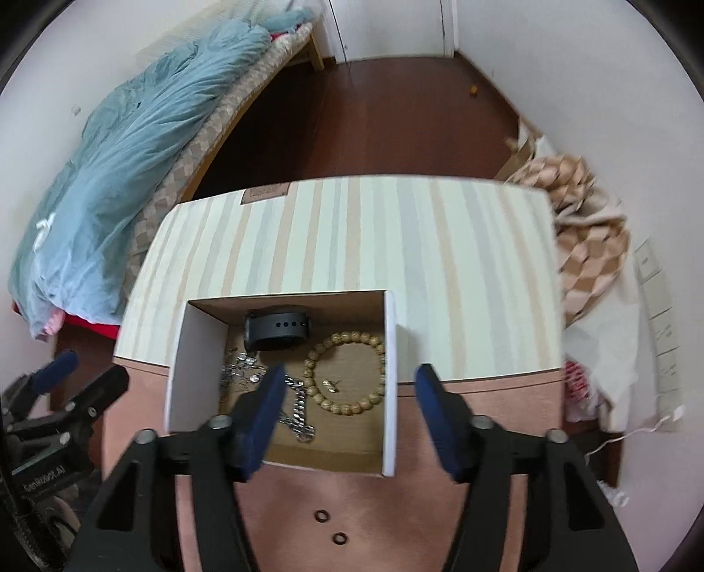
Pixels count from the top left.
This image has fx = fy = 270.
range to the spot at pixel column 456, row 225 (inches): 10.5
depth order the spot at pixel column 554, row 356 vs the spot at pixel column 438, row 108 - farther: spot at pixel column 438, row 108
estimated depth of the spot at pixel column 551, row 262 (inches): 9.1
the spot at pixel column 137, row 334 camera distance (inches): 11.8
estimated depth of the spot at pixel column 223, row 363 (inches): 9.9
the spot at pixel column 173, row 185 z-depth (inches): 18.2
